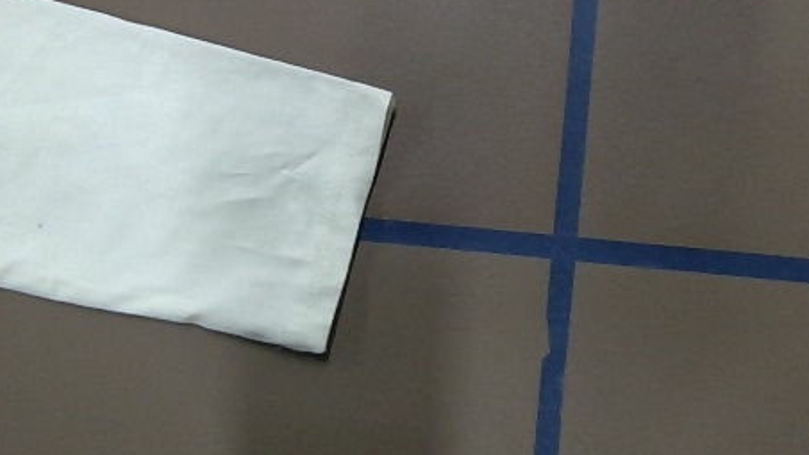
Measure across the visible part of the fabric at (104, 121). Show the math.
Actual size ~ 12.4 cm
Edges: (60, 298), (130, 23)
Size in the image = sqrt((130 - 60)**2 + (298 - 23)**2) = 284 px
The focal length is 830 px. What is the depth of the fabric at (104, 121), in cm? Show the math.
Distance from the camera = focal length * actual size / size in the image = 830 * 12.4 / 284 = 36.2 cm
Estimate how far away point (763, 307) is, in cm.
33.5
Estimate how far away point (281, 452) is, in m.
0.352
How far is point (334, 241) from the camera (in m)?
0.349
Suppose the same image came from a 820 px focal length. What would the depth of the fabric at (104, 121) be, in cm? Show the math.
Distance from the camera = focal length * actual size / size in the image = 820 * 12.4 / 284 = 35.8 cm
